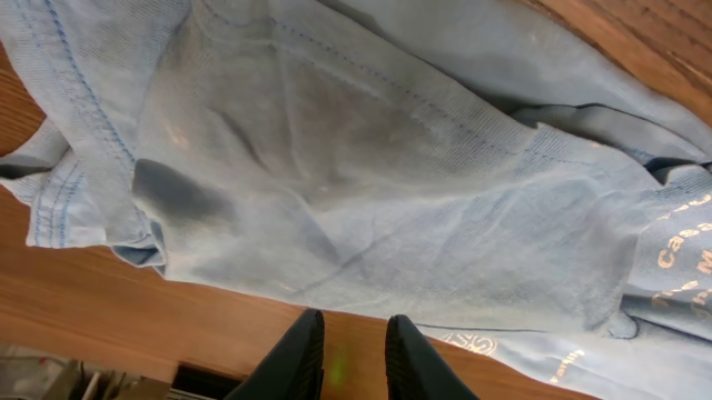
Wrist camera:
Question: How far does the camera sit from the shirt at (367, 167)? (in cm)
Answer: 12.2 cm

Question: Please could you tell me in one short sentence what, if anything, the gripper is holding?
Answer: The gripper's dark fingers are open and do not appear to be holding anything.

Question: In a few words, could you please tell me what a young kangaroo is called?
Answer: A joey

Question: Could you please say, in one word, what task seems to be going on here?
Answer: Folding

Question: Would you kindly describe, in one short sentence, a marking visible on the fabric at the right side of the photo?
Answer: The fabric has pale, yellowish printed lettering on it.

